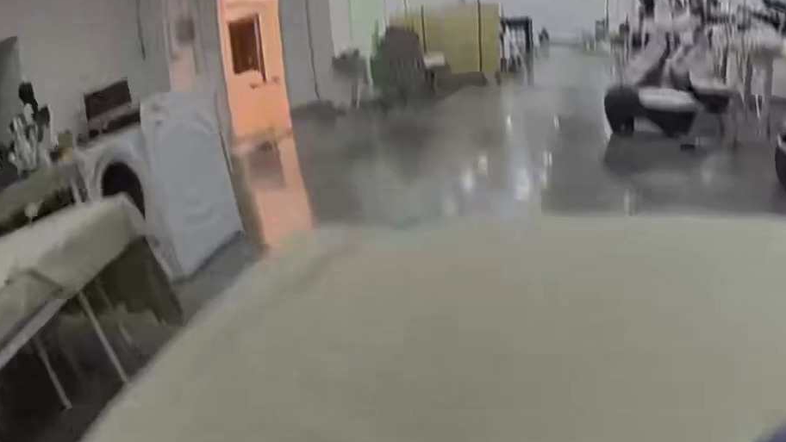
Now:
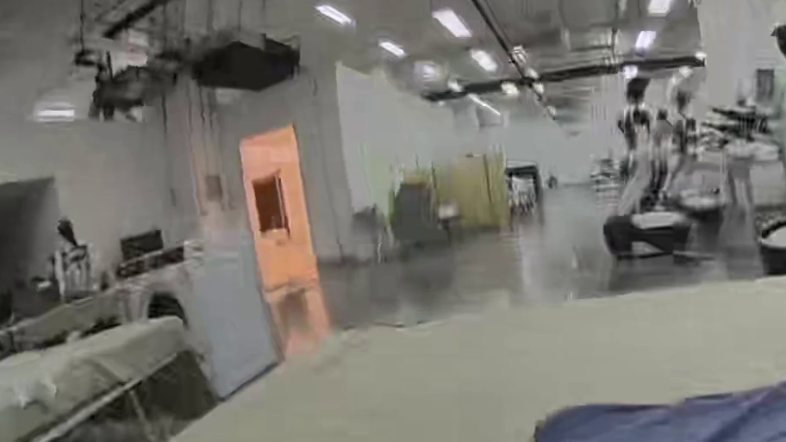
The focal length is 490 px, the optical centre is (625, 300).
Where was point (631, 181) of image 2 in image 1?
[641, 52]
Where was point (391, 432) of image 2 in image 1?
[396, 436]
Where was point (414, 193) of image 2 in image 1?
[399, 38]
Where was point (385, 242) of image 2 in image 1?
[365, 90]
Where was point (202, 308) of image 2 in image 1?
[158, 179]
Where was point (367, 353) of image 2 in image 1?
[347, 268]
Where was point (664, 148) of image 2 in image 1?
[678, 22]
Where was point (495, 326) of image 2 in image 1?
[510, 241]
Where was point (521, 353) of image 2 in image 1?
[554, 298]
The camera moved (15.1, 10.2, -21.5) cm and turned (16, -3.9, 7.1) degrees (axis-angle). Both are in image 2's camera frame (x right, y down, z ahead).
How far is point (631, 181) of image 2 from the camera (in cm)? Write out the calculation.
Match in image 1: (641, 52)
Lens distortion: too large to triangulate
Depth by eye ≈ 403.8 cm
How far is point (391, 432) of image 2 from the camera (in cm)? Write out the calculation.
Match in image 1: (396, 436)
Lens distortion: too large to triangulate
Depth by eye ≈ 62.8 cm
